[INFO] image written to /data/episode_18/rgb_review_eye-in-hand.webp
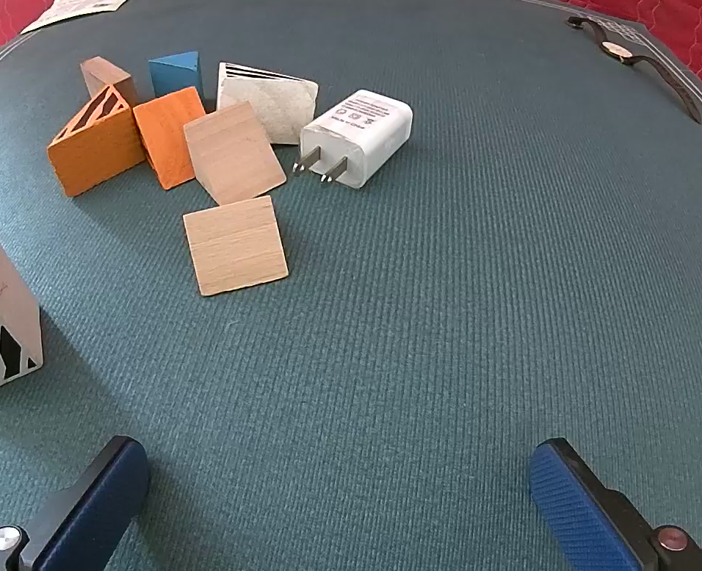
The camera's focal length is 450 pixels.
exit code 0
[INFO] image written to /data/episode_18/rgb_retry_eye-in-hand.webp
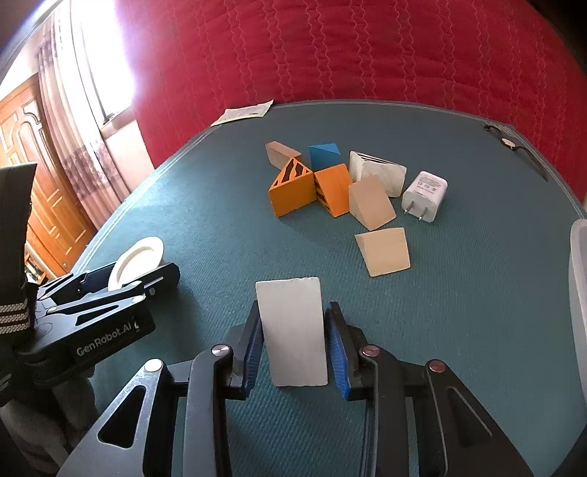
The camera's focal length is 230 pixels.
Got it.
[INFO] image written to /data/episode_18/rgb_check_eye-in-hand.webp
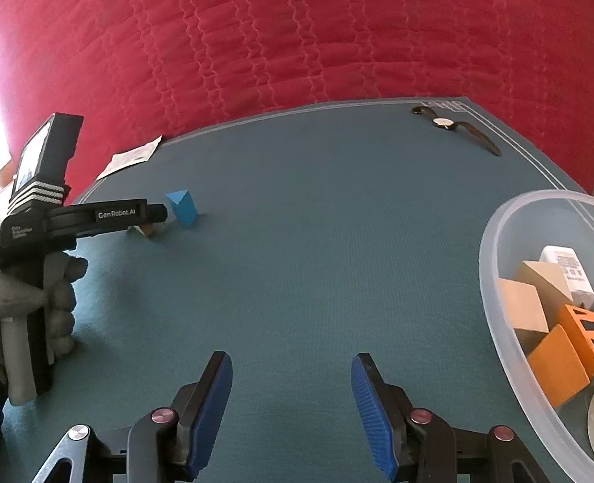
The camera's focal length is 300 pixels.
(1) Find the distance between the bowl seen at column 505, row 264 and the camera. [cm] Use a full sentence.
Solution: As far as I can tell, the bowl seen at column 505, row 264 is 13.8 centimeters from the camera.
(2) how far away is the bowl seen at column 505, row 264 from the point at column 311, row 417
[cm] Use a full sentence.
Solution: A straight line from the point at column 311, row 417 to the bowl seen at column 505, row 264 would be 13.4 centimeters long.
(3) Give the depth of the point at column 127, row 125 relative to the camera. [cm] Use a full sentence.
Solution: The point at column 127, row 125 has a depth from the camera of 55.2 centimeters.
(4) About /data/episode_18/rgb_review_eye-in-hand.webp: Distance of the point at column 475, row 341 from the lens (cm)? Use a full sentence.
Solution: The camera's distance to the point at column 475, row 341 comes out to 13.7 centimeters.
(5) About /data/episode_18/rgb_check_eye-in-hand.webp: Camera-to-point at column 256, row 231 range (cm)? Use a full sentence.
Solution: The distance from the camera to the point at column 256, row 231 is 24.5 centimeters.
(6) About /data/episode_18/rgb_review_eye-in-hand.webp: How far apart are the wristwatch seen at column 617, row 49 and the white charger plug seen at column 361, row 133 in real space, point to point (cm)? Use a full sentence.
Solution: As the crow flies, the wristwatch seen at column 617, row 49 to the white charger plug seen at column 361, row 133 is 32.5 centimeters.
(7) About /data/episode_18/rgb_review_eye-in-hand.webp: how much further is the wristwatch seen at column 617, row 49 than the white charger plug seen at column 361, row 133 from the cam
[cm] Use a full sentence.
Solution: The wristwatch seen at column 617, row 49 is farther from the camera than the white charger plug seen at column 361, row 133 by 15.2 centimeters.
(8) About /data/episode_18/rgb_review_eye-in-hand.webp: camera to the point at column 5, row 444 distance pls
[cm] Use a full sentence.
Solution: Seen from the camera, the point at column 5, row 444 lies at a depth of 10.7 centimeters.
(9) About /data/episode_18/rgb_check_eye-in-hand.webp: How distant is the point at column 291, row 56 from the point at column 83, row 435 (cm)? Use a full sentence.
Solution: The point at column 83, row 435 and the point at column 291, row 56 sit about 58.4 centimeters from each other.
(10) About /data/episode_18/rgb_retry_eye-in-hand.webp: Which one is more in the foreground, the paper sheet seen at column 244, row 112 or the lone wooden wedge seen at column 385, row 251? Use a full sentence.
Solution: Between the lone wooden wedge seen at column 385, row 251 and the paper sheet seen at column 244, row 112, the nearer to the camera turns out to be the lone wooden wedge.
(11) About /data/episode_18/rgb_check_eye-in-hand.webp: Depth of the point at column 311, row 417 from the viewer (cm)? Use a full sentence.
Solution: In camera coordinates, the point at column 311, row 417 has a depth of 12.2 centimeters.
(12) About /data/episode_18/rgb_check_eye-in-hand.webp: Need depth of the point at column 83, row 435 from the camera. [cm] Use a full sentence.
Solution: The point at column 83, row 435 lies at roughly 5.3 centimeters from the camera.
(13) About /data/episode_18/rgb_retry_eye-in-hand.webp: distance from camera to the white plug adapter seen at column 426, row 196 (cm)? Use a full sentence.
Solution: From where the picture was taken, the white plug adapter seen at column 426, row 196 is about 15.3 centimeters away.
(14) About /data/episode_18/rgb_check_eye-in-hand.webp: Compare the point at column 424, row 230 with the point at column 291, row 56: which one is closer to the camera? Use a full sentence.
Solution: Of the point at column 424, row 230 and the point at column 291, row 56, nearest the camera position is the point at column 424, row 230.
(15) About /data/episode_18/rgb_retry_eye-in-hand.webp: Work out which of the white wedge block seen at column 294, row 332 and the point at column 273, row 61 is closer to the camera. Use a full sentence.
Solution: Between the white wedge block seen at column 294, row 332 and the point at column 273, row 61, the one closer to the camera is the white wedge block seen at column 294, row 332.
